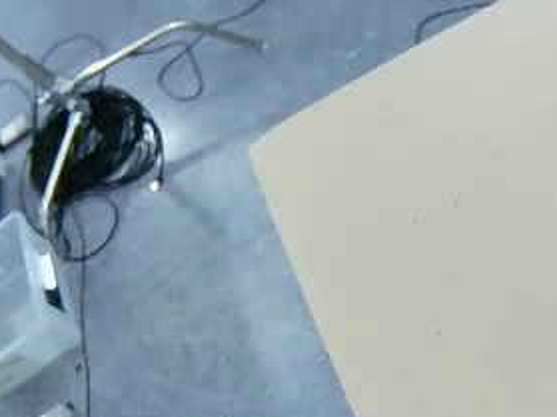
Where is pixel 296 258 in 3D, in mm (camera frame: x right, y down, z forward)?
(13, 37, 544)

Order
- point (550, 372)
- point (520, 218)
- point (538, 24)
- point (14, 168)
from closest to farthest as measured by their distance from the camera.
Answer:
point (550, 372) → point (520, 218) → point (538, 24) → point (14, 168)

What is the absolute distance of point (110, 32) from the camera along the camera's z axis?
7.188 feet

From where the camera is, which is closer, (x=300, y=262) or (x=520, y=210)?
(x=520, y=210)

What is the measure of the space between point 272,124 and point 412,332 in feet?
4.338

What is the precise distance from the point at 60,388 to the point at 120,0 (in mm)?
1198

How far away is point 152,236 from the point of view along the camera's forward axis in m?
1.806

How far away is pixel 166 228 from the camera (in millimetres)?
1796

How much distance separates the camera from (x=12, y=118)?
228.3cm

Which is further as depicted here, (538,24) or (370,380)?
(538,24)

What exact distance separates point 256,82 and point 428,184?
4.479 ft

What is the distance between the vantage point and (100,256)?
73.55 inches

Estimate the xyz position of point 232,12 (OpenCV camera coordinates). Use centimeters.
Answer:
(-13.9, -54.3, 197.6)

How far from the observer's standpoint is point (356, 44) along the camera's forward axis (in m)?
1.738

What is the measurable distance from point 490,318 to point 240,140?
4.502 feet

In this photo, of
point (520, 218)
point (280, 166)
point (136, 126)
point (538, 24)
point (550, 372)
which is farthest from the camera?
point (136, 126)

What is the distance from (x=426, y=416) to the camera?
45.4 centimetres

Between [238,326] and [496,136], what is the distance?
1.163 metres

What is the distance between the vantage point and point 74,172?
1982mm

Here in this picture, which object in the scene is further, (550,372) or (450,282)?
(450,282)

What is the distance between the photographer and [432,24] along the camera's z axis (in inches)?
65.52

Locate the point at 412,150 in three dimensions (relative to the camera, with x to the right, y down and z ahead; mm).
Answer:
(100, -44, 535)

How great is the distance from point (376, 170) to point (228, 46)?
4.818 ft
